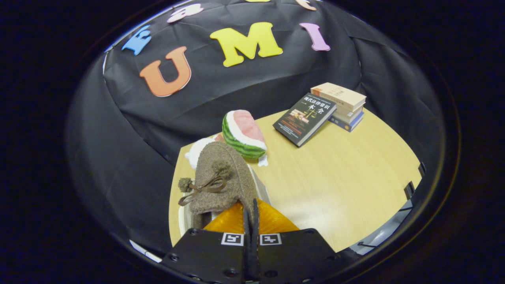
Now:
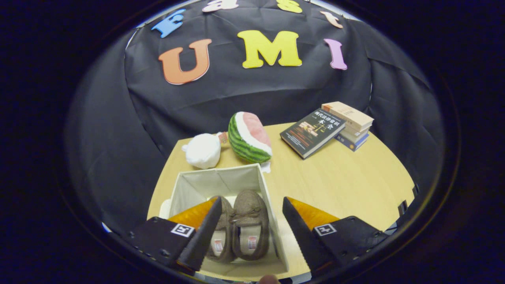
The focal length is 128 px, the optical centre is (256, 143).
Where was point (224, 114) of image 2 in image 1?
[217, 114]
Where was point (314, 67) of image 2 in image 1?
[296, 53]
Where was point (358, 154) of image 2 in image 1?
[354, 134]
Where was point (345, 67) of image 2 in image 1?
[327, 47]
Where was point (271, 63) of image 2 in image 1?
[251, 56]
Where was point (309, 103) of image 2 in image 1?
[299, 88]
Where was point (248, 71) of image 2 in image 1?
[230, 69]
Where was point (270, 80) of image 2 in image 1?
[254, 73]
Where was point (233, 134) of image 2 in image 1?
[226, 135]
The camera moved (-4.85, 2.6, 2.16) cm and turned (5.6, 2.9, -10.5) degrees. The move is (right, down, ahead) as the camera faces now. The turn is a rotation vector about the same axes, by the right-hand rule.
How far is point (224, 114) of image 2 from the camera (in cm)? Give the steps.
Same point in image 1: (217, 114)
Lens distortion: too large to triangulate
Depth ≈ 71.9 cm
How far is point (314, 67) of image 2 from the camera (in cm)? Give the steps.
Same point in image 1: (296, 53)
Lens distortion: too large to triangulate
Depth ≈ 59.1 cm
